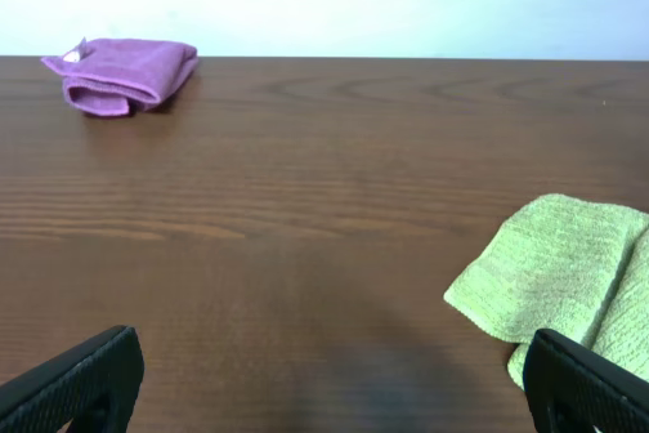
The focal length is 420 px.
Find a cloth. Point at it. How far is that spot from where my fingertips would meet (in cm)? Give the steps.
Where the fingertips would meet: pixel (326, 349), depth ≈ 9.5 cm
Cloth: pixel (116, 72), depth ≈ 43.5 cm
Ahead = object depth − fingertip depth = 43.5 − 9.5 = 34.0 cm
Right of the fingertips ≈ -22.3 cm
Down from the fingertips ≈ -16.9 cm
Total distance = √(ahead² + right² + down²) = √(34.0² + (-22.3)² + (-16.9)²) = 44.0 cm
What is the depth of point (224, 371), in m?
0.241
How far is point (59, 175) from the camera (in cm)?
37.5
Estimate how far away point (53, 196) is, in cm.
35.3
